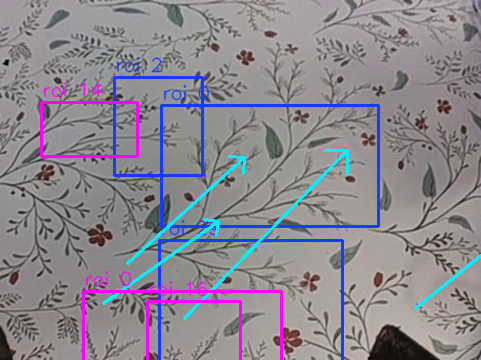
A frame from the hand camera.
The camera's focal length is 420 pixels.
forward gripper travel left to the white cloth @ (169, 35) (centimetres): 35
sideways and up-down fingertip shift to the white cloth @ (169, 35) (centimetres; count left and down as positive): 2, -1
